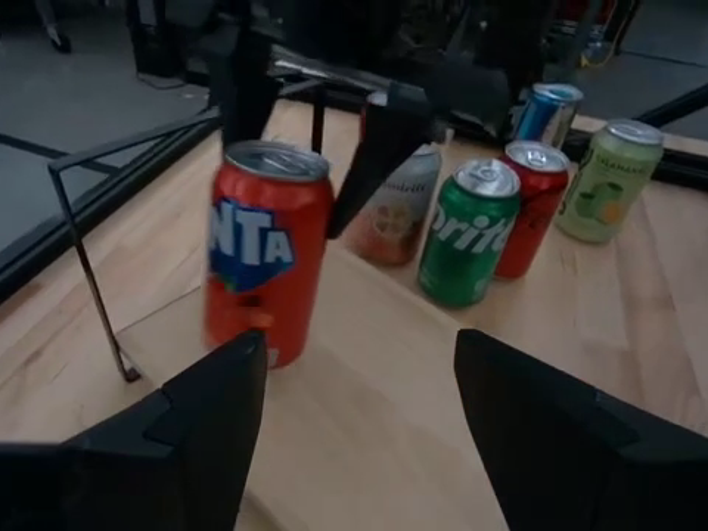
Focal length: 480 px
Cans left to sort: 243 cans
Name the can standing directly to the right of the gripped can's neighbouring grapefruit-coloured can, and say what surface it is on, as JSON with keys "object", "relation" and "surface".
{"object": "green Sprite can", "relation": "on", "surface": "wooden table"}
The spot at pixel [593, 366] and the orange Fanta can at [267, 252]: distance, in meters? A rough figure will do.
About 0.32 m.
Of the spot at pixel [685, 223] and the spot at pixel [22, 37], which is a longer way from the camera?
The spot at pixel [22, 37].
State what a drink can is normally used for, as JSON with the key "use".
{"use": "holding a beverage for drinking"}
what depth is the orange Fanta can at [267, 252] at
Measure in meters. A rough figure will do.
About 0.24 m.
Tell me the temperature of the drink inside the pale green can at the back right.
Can't tell from the photo.
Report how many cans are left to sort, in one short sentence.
There are 243 cans left to sort.
